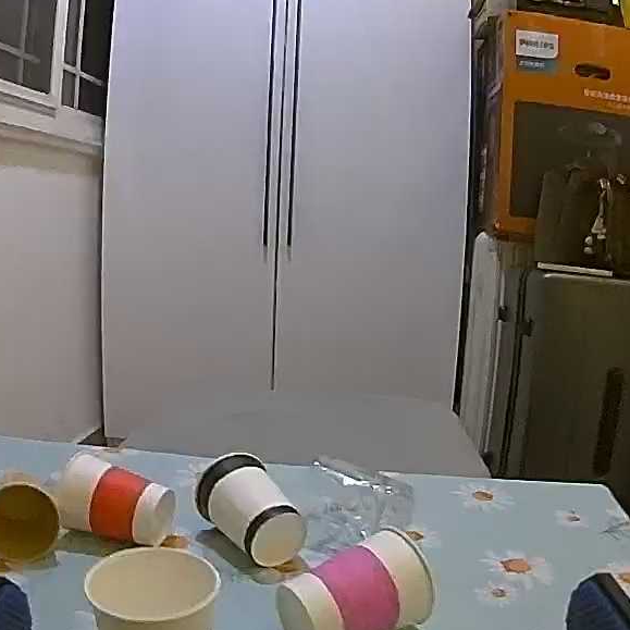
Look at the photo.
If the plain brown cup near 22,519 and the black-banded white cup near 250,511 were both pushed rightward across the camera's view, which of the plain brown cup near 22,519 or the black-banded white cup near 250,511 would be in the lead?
the black-banded white cup
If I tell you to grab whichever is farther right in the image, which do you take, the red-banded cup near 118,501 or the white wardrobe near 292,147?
the white wardrobe
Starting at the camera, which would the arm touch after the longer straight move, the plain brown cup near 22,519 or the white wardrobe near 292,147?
the white wardrobe
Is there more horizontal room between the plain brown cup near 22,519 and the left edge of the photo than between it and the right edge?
no
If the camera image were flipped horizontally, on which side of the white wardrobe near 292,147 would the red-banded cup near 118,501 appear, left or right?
right
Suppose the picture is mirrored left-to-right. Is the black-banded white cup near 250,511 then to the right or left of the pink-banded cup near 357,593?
right
